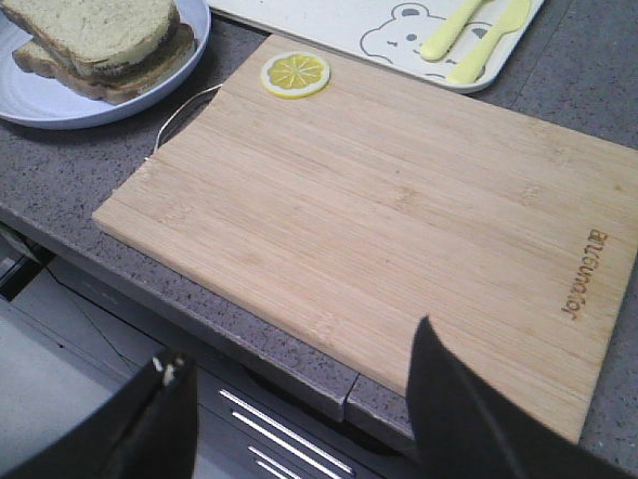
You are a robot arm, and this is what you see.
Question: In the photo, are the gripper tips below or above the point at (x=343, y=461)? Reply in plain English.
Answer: In the photo, the gripper tips are above the point at (x=343, y=461).

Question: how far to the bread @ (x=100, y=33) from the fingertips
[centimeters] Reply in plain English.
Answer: The gap from the gripper tips to the bread @ (x=100, y=33) is around 40.5 cm.

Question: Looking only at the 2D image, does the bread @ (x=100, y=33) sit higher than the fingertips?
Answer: Yes.

